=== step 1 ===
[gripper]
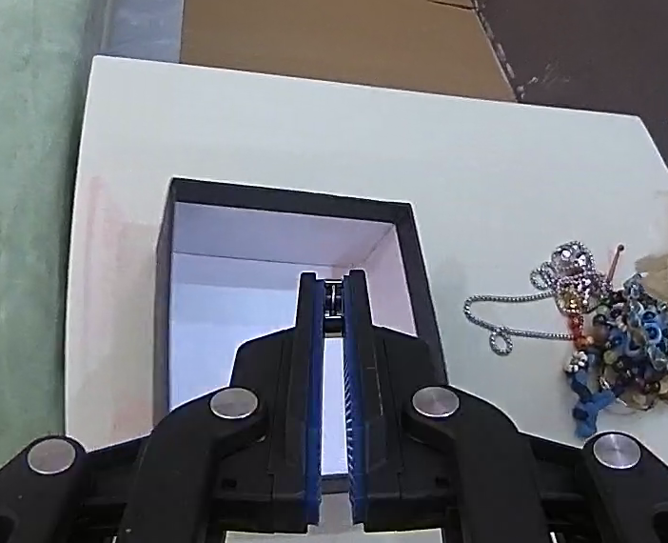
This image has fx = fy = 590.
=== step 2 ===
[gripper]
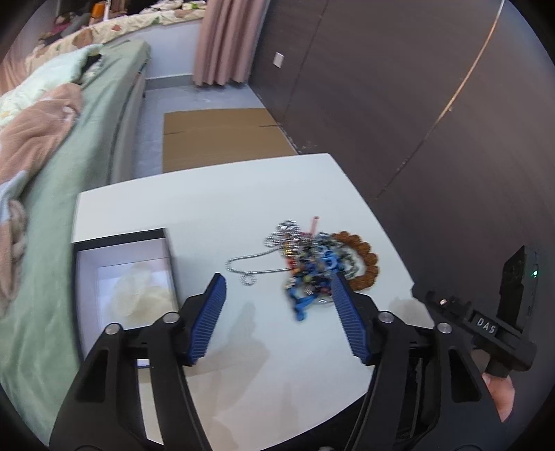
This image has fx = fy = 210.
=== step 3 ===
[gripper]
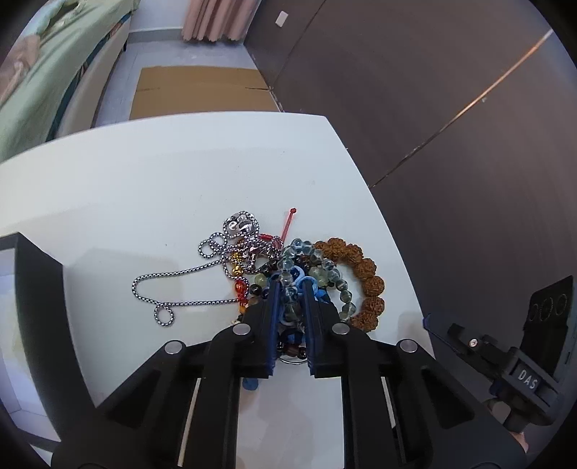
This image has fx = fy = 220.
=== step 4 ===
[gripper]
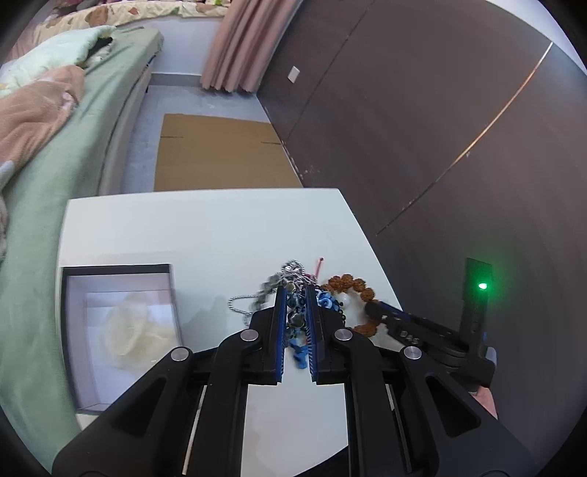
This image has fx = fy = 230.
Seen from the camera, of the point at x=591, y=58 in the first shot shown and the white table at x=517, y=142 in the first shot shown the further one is the point at x=591, y=58 in the first shot shown.
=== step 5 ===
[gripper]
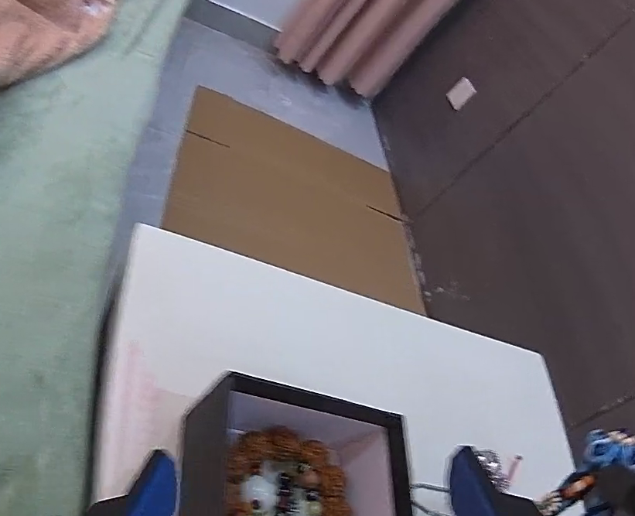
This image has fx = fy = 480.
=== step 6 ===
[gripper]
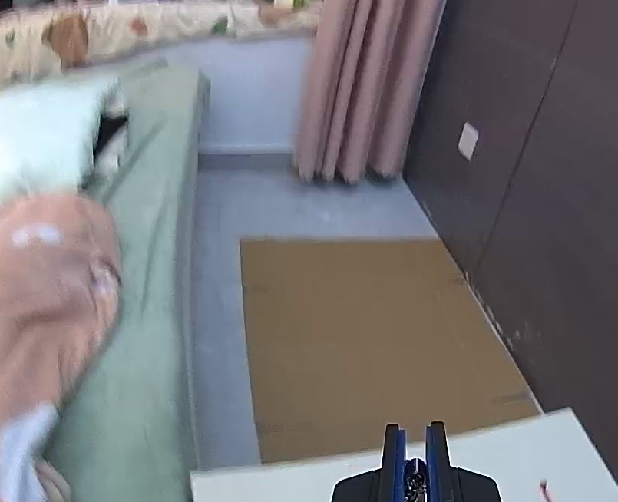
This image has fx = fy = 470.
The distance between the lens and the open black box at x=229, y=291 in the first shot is 272 millimeters.
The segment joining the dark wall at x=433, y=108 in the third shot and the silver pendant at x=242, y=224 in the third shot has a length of 563 millimeters.
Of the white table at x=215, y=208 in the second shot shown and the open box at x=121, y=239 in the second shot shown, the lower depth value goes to the open box.
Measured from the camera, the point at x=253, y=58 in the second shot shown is 1321 millimeters away.
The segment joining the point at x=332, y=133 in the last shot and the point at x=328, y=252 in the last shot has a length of 462 millimeters.
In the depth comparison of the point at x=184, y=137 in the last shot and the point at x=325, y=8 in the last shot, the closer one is the point at x=184, y=137 in the last shot.
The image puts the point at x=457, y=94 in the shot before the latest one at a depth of 1399 millimeters.
